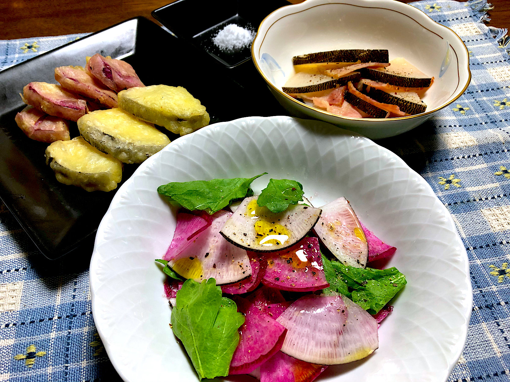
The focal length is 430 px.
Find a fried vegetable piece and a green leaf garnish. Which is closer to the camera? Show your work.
Fried vegetable piece: at (122, 135), depth ≈ 26.6 cm
Green leaf garnish: at (207, 193), depth ≈ 22.8 cm
Compare the depths: 22.8 < 26.6
Closer: green leaf garnish
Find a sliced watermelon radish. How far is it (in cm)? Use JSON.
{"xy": [328, 330], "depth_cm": 20.1}
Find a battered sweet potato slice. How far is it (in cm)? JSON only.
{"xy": [54, 100], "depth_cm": 27.7}
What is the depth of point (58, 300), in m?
0.24
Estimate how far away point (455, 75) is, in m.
0.30
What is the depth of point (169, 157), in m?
0.24
